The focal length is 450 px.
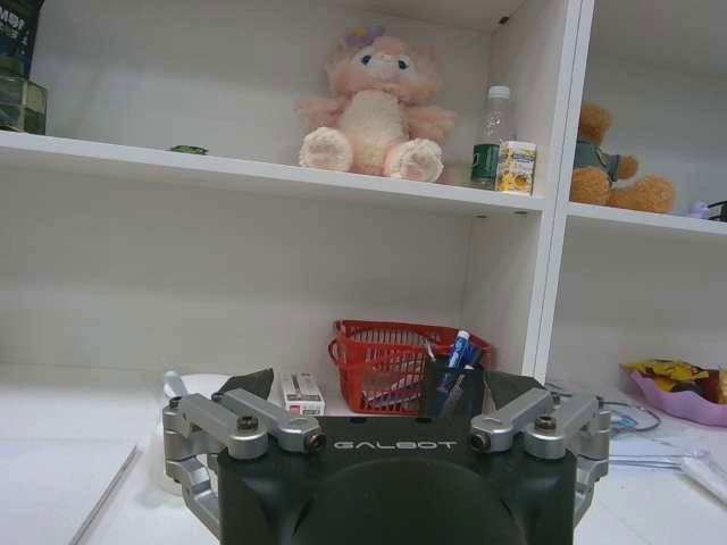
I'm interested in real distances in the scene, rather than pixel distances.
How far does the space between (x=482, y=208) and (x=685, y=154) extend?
580 millimetres

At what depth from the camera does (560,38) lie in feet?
1.99

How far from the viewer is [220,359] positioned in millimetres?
798

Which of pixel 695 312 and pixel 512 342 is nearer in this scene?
pixel 512 342

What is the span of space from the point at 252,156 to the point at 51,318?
17.29 inches

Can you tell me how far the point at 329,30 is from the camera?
776 mm

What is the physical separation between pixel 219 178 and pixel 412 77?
1.127ft

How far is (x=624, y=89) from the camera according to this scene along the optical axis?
87.8cm

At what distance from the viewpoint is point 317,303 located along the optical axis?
81.7 centimetres

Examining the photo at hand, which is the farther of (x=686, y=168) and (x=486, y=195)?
(x=686, y=168)

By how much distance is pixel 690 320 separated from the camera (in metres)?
0.95

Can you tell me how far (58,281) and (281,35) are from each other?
565 mm

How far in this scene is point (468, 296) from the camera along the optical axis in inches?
33.04

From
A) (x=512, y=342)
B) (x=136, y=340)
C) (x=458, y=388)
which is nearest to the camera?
(x=458, y=388)

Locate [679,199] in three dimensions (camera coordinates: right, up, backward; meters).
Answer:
(0.672, 0.162, -0.922)

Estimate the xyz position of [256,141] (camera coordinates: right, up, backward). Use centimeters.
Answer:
(-17.8, 23.6, -77.4)

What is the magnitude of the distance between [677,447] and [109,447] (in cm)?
74.1

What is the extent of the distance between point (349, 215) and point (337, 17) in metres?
0.35

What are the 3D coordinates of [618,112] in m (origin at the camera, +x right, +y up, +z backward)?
(0.519, 0.327, -0.881)

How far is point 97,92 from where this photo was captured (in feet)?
2.39

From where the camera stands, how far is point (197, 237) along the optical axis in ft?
2.54

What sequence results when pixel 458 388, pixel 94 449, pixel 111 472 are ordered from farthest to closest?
pixel 458 388 → pixel 94 449 → pixel 111 472

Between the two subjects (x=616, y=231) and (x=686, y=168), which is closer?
(x=616, y=231)
